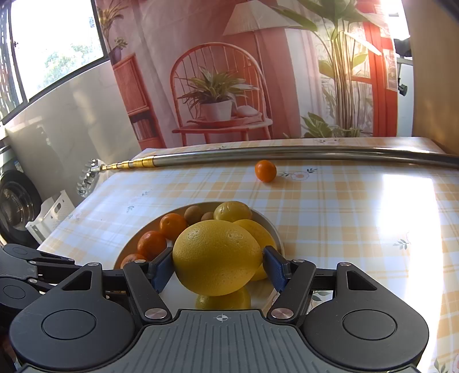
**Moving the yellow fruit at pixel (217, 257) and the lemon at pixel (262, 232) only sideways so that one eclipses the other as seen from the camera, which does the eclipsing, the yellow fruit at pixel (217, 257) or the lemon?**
The yellow fruit.

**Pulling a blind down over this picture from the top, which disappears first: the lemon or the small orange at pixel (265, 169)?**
The small orange.

